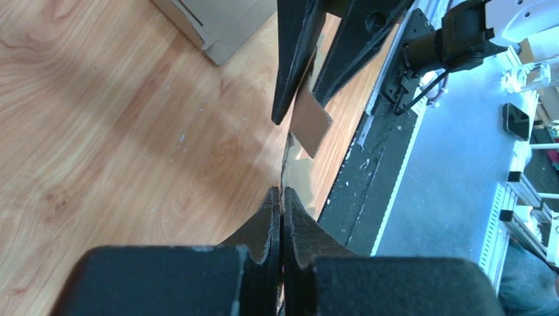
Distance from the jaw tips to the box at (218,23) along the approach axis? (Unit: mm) 249 mm
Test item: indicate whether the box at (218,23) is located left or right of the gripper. left
